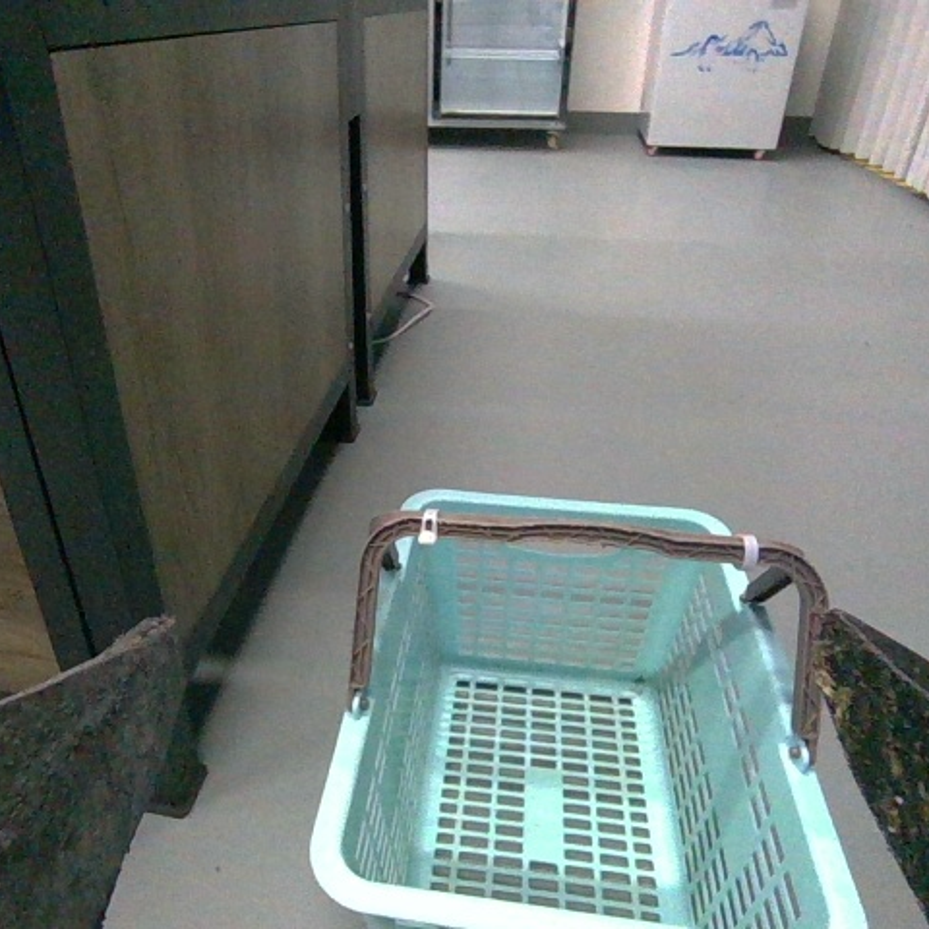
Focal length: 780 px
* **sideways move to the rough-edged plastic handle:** 15.4 centimetres right.
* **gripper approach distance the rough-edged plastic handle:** 29.2 centimetres.
